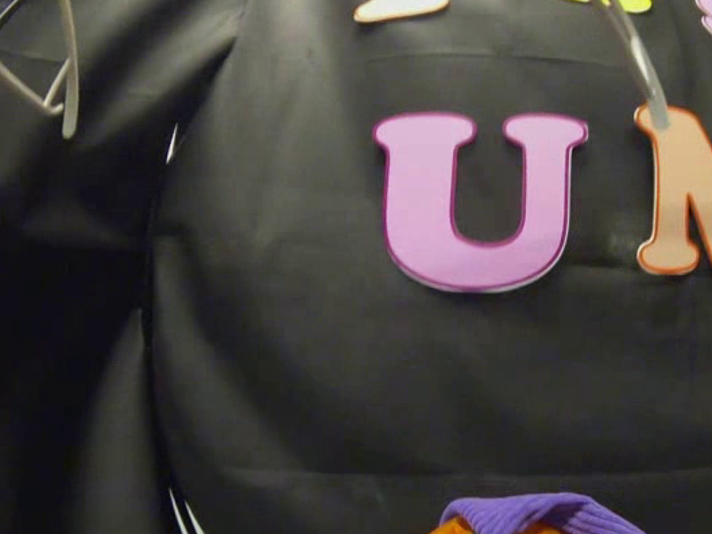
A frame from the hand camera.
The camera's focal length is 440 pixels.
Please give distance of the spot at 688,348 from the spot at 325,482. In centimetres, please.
55.7 cm.
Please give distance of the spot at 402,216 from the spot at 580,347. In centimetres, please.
30.0 cm.
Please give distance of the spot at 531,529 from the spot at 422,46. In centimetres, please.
67.2 cm.
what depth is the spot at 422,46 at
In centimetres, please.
57.7 cm.
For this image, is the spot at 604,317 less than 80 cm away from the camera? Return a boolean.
True
